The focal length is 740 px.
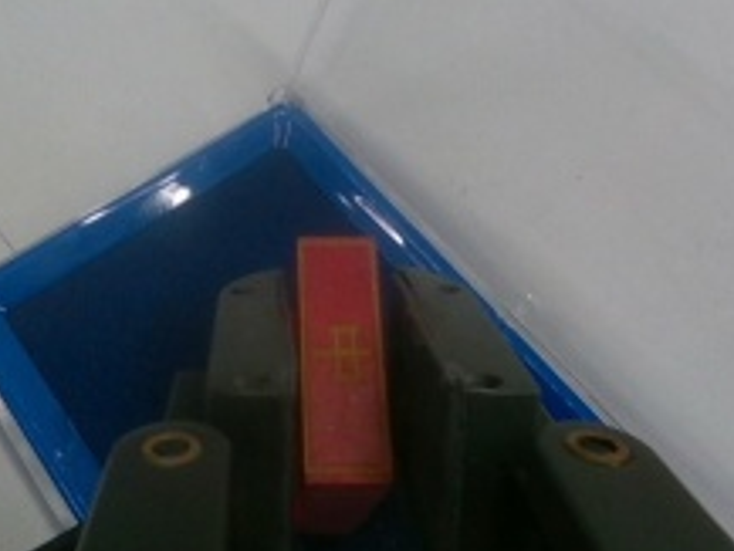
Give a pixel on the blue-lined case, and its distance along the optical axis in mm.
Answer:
(65, 343), 129 mm

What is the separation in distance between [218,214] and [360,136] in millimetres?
48

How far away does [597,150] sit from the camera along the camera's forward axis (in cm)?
18.5

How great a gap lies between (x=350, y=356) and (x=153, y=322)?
0.179 feet

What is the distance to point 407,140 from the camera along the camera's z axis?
18.0cm

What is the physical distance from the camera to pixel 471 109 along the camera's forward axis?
187 mm

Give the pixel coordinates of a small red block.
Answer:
[343,376]

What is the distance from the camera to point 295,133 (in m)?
0.155

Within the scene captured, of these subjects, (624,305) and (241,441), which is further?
(624,305)

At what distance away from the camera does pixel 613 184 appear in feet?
0.594

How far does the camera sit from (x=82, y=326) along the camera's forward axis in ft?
0.430

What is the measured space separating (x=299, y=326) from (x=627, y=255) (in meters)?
0.102

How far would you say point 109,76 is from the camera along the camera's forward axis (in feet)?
0.588

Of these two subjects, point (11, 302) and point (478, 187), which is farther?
point (478, 187)

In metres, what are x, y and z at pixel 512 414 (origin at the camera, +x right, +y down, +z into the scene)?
(0.014, 0.014, 0.076)

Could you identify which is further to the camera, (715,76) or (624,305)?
(715,76)

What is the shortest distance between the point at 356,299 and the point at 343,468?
24 mm

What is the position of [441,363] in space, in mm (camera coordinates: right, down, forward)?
(8, 9, 80)

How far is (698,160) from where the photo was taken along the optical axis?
18.7 cm
